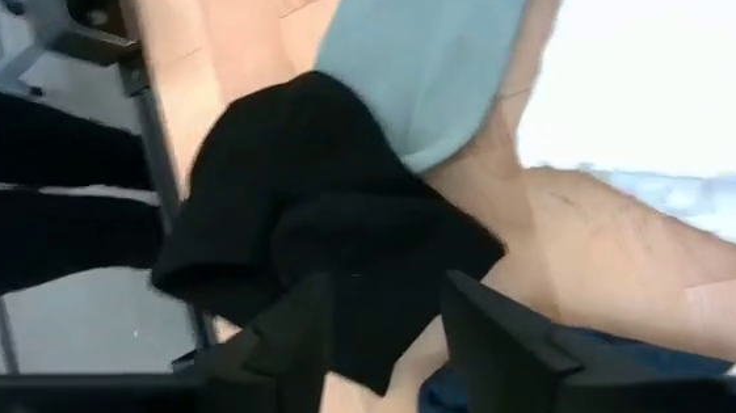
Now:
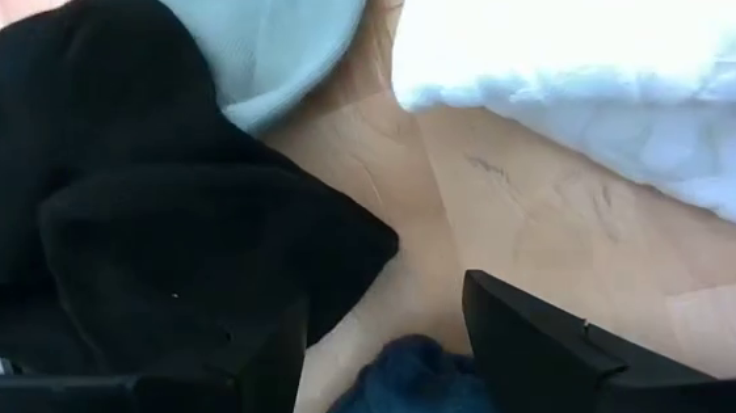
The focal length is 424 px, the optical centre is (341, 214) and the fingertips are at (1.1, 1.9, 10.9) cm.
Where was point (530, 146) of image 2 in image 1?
[597, 189]
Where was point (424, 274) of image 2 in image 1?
[518, 269]
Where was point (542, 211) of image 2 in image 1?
[602, 230]
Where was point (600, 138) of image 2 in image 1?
[642, 189]
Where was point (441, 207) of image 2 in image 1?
[533, 225]
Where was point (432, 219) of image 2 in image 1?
[526, 233]
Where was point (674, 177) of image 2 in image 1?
[687, 213]
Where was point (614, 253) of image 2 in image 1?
[649, 257]
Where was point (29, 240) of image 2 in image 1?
[266, 239]
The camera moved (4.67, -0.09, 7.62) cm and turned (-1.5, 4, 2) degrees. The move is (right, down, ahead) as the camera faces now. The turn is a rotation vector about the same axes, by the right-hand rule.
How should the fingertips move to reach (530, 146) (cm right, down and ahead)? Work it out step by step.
Match in image 1: (597, 189)
Lens distortion: small
Without the rotation = (597, 189) rotated by (1.5, -4, -2) degrees = (558, 171)
Parallax in x = 558 - 530 = 28 px
Pixels from centre = 558 - 341 = 217 px
Depth = (focal length * move right - pixels from centre * move ahead) / parallax = (424 * 4.67 - 217 * 7.62) / 28 = (1980.08 - 1653.54) / 28 = 326.54 / 28 = 11.7 cm
Right of the camera = (x - centre x) * depth / focal length = (530 - 341) * 11.7 / 424 = 5.2 cm
Down from the camera = (y - centre y) * depth / focal length = (146 - 214) * 11.7 / 424 = -1.9 cm
From the fingertips = (right, down, depth) - fingertips = (5.2, -1.9, 11.7) - (1.1, 1.9, 10.9) = (4.1, -3.8, 0.8) cm
Between the fingers? no
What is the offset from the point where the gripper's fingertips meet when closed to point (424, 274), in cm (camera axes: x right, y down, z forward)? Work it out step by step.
Match in image 1: (518, 269)
Lens distortion: small
Without the rotation = (518, 269) rotated by (1.5, -4, -2) degrees = (485, 251)
Parallax in x = 485 - 424 = 61 px
Pixels from centre = 485 - 341 = 144 px
Depth = (focal length * move right - pixels from centre * move ahead) / parallax = (424 * 4.67 - 144 * 7.62) / 61 = (1980.08 - 1097.28) / 61 = 882.8 / 61 = 14.5 cm
Right of the camera = (x - centre x) * depth / focal length = (424 - 341) * 14.5 / 424 = 2.8 cm
Down from the camera = (y - centre y) * depth / focal length = (274 - 214) * 14.5 / 424 = 2.1 cm
From the fingertips = (right, down, depth) - fingertips = (2.8, 2.1, 14.5) - (1.1, 1.9, 10.9) = (1.7, 0.2, 3.6) cm
Between the fingers? no
